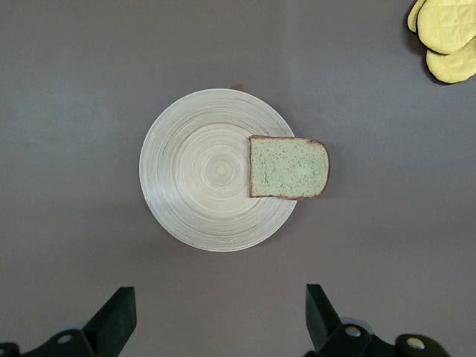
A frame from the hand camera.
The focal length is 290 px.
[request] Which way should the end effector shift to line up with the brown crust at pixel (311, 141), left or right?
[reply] Right, that's it.
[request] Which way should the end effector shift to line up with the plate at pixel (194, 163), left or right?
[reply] Left, that's it.
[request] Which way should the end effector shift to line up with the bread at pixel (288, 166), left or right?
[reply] Right, that's it.
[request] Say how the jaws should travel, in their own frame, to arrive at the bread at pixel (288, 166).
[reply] The gripper should go 9.4 cm right, 5.8 cm up and 35.0 cm forward.
